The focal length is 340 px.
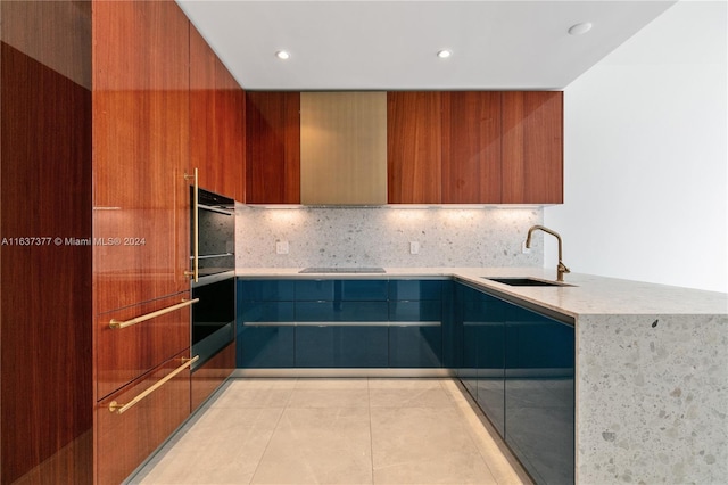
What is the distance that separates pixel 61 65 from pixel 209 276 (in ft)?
4.46

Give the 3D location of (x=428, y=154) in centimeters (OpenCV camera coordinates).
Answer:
(57, -78, 304)

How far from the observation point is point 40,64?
1.30 metres

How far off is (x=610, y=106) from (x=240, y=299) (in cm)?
388

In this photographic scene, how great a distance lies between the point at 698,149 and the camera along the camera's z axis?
3.38 m

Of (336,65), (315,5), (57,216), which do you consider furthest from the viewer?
(336,65)

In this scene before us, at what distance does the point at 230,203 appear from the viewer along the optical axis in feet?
9.05

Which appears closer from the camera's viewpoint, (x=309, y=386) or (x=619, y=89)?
(x=309, y=386)

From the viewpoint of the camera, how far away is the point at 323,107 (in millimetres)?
3012

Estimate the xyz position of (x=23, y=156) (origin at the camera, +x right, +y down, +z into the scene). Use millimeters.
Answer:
(-1284, -324, 1292)

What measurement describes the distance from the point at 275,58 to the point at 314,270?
68.3 inches

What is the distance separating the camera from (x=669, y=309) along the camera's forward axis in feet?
3.80

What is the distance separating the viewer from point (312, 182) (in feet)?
9.92

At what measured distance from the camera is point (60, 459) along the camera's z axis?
135 centimetres

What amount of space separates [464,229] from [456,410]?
5.59 feet

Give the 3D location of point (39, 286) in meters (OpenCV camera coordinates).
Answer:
(-1.24, 0.17, 1.31)

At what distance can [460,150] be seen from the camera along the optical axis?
305cm

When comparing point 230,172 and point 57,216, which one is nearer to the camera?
point 57,216

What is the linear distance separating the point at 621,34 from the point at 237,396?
11.8 feet

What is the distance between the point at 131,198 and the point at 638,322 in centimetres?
203

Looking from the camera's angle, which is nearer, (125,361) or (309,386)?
(125,361)

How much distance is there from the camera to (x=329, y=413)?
7.39 feet

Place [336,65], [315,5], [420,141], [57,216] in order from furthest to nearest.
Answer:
[420,141]
[336,65]
[315,5]
[57,216]
